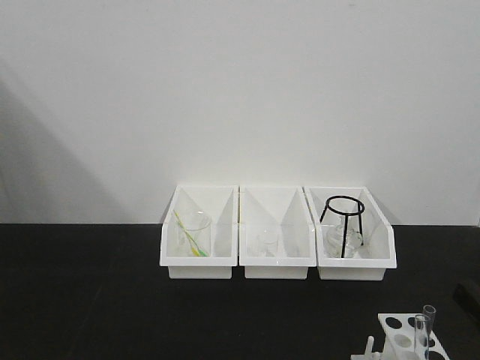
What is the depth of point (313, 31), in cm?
77.6
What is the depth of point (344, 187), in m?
0.91
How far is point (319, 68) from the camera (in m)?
0.80
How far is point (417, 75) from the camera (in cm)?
81.1
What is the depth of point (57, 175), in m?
0.92
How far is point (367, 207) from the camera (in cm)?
86.0
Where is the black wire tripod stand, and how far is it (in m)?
(342, 196), 0.910 m
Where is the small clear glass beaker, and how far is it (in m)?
(267, 244), 0.875 m
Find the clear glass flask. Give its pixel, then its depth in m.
(334, 240), 0.875 m
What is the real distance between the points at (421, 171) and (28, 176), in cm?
96.9
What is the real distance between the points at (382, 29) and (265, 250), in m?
0.54
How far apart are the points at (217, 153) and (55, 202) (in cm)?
44.1
